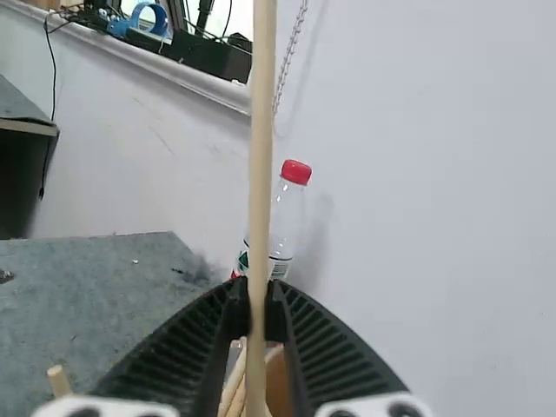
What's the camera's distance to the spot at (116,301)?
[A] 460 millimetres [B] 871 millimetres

A

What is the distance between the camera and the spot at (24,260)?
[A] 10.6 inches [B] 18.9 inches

B

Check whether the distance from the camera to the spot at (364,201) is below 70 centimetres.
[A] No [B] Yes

B

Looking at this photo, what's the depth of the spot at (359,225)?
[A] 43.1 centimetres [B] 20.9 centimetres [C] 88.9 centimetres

A

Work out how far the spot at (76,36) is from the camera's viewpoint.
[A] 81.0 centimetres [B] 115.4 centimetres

A

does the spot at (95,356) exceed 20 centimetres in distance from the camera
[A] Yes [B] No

A

